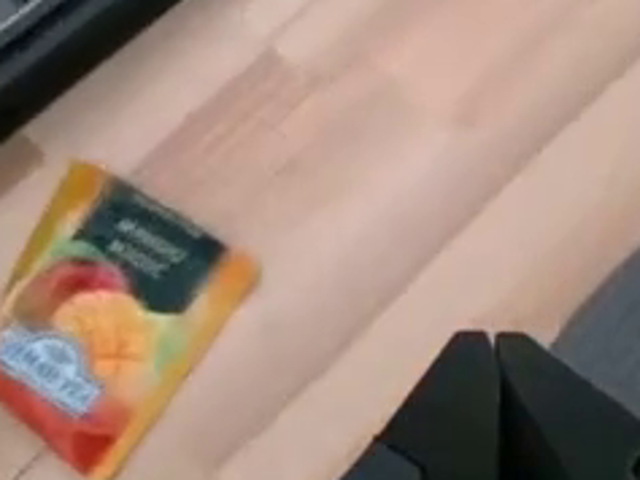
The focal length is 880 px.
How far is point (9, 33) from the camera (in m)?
0.28
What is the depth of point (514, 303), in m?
0.25
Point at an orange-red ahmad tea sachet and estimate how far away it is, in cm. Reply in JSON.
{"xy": [128, 284], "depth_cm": 25.6}
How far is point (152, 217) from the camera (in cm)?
26.3
